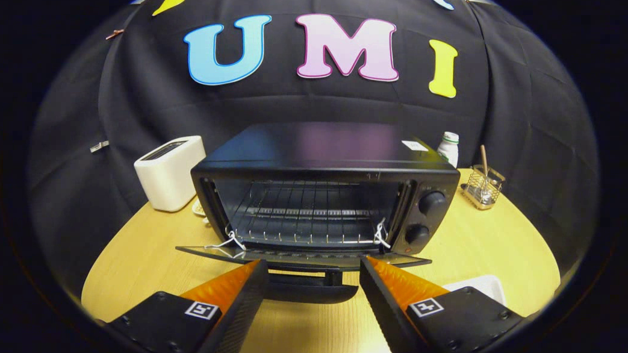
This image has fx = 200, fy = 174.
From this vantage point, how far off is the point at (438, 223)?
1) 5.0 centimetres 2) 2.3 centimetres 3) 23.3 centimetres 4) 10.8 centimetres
3
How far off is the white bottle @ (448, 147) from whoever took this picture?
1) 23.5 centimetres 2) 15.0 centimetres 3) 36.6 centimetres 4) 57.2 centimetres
3
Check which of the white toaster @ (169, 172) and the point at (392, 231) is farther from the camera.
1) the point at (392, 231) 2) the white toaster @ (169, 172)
2
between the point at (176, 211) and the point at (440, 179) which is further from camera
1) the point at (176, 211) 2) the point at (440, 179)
1
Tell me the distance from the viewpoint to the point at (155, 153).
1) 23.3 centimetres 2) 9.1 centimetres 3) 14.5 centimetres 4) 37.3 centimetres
4
